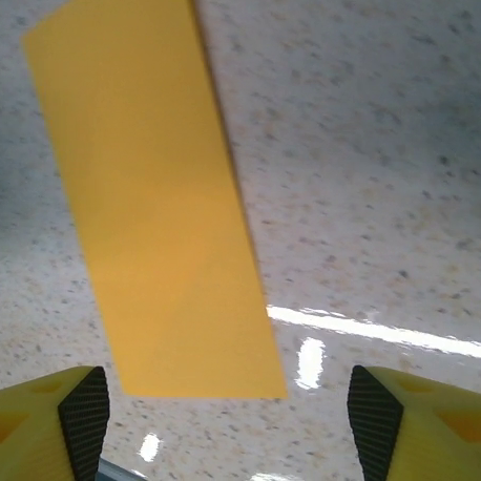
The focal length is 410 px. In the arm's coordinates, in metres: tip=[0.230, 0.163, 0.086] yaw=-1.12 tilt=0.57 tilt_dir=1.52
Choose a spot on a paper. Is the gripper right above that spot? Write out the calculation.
Paper: at (152, 197)
Where the gripper would land: (325, 287)
Offset right in the image ≈ -0.082 m
Offset up in the image ≈ 0.031 m
Image right, in the arm's axes = (cos(yaw), sin(yaw)) = (cos(-1.12), sin(-1.12)) = (0.436, -0.900)
Image up, in the arm's axes = (-sin(yaw), cos(yaw)) = (0.900, 0.436)
Move = offset right × image right + offset up × image up = -0.082 × (0.436, -0.900) + 0.031 × (0.900, 0.436) = (-0.008, 0.087) m
Goal = tip + move = (0.230, 0.163) + (-0.008, 0.087) = (0.222, 0.250) m
Length of the move = √((-0.008)² + 0.087²) = 0.087 m
Lined up (within 0.02 m)? 0.087 ≥ 0.02, so no
